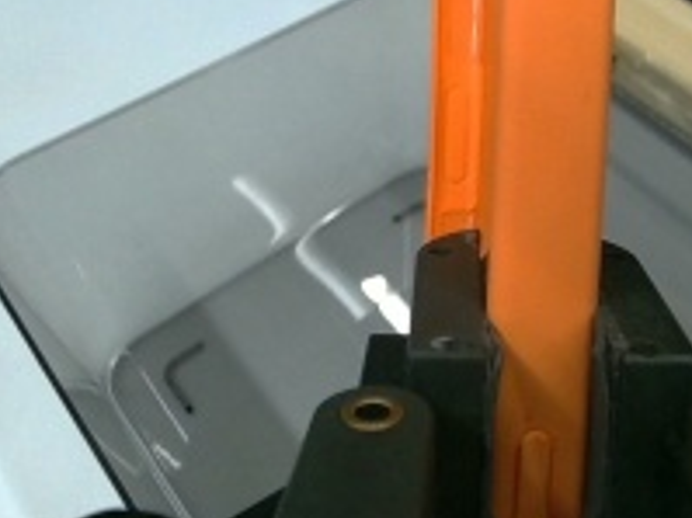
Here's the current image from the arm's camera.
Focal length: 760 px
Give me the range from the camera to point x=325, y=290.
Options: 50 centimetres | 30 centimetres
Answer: 30 centimetres
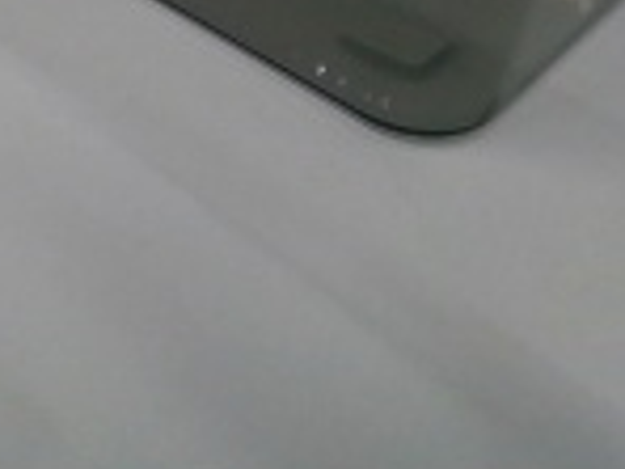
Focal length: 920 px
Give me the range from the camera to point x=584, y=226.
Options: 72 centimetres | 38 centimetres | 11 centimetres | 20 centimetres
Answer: 20 centimetres
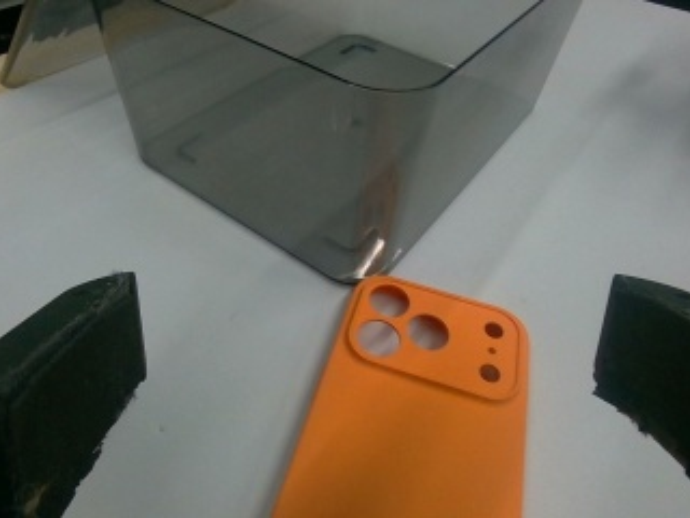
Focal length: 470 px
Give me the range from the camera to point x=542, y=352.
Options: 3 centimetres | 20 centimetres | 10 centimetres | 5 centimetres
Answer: 20 centimetres
